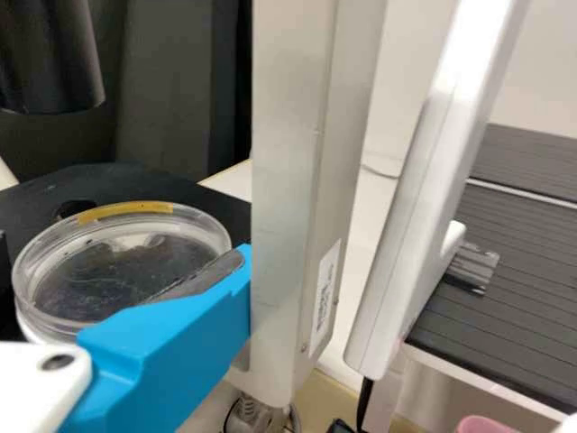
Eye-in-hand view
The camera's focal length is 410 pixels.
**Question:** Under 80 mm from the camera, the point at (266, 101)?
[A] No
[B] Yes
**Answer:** [A]

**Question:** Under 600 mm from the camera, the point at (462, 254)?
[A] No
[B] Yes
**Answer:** [B]

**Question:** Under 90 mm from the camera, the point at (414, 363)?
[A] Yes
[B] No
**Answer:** [B]

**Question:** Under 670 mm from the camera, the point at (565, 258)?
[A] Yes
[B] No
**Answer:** [A]

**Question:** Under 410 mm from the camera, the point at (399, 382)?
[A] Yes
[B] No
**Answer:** [A]

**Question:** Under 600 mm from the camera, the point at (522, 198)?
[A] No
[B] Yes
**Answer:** [B]

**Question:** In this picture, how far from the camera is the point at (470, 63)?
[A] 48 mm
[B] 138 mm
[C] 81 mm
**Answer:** [B]

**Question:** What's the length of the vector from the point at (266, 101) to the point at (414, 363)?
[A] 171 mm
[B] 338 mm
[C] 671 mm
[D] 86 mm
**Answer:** [A]

